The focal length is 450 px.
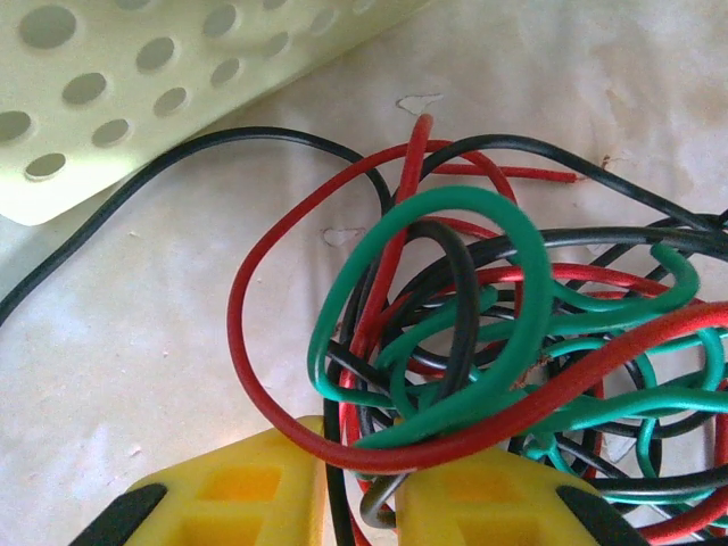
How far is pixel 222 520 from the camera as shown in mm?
59

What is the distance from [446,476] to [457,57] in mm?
133

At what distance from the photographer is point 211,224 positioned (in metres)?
0.12

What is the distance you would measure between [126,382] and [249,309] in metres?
0.03

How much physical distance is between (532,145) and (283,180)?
71 mm

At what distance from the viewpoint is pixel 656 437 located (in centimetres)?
12.1

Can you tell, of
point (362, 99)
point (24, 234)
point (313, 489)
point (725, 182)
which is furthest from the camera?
point (725, 182)

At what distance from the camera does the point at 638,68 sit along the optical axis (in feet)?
0.54

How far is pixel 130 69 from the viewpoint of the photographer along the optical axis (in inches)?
3.31

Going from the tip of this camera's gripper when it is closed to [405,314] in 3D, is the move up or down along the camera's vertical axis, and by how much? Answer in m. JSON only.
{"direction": "up", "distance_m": 0.026}

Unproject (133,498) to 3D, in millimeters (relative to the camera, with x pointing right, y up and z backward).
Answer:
(-31, -30, -61)

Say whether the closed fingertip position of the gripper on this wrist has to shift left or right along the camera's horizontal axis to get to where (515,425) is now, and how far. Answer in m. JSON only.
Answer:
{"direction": "right", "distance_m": 0.019}

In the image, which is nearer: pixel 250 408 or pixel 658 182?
pixel 250 408

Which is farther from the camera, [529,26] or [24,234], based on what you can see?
[529,26]

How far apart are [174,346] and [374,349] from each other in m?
0.05

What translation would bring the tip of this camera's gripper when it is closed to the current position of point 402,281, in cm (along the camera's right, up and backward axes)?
(1.2, 3.3, -3.1)

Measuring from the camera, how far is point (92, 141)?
0.09 m

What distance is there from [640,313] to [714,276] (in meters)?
0.11

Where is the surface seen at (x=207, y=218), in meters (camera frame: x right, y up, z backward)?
(-0.040, 0.015, -0.119)

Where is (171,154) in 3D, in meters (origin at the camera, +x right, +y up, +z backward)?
(-0.049, 0.032, -0.117)

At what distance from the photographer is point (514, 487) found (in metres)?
0.07

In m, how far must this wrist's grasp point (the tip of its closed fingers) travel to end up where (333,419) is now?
0.01

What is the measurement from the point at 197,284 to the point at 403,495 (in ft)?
0.24

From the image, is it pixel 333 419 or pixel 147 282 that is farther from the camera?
pixel 147 282

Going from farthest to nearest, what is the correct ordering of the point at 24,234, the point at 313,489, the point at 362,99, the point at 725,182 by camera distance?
the point at 725,182 → the point at 362,99 → the point at 24,234 → the point at 313,489

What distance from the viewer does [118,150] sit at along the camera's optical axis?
103 millimetres

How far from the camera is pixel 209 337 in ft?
0.36
